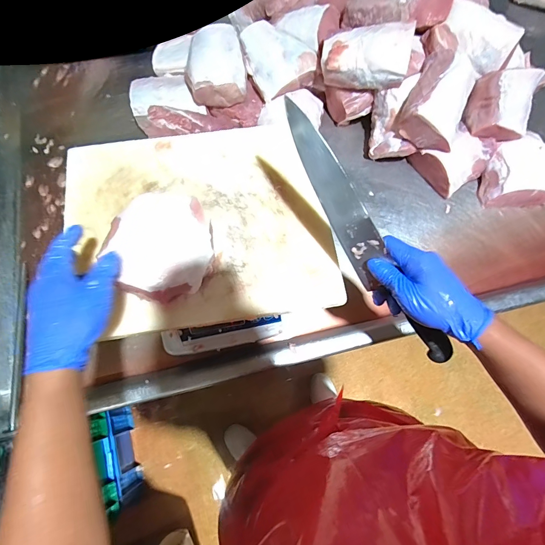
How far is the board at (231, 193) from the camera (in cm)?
48.3
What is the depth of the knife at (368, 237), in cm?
40.9
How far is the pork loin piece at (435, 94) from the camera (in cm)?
65.9
